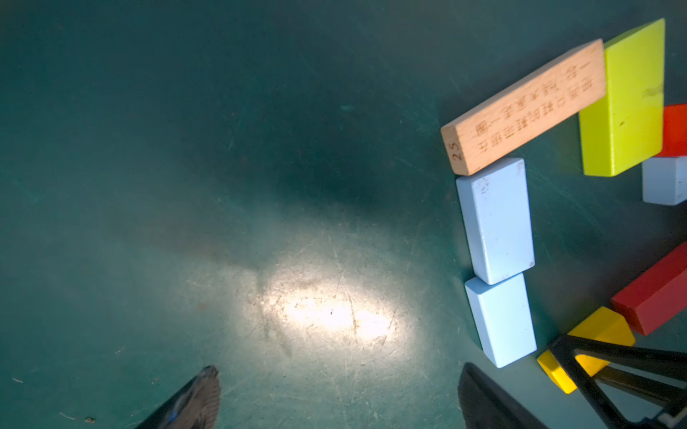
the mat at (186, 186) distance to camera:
11.5 centimeters
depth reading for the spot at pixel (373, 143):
12.0 centimeters
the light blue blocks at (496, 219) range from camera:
12.6 centimeters
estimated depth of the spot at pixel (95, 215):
11.3 centimeters
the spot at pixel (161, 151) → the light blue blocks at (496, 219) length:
16.6 centimeters
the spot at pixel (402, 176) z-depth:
12.6 centimeters
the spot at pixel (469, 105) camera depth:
12.1 centimeters
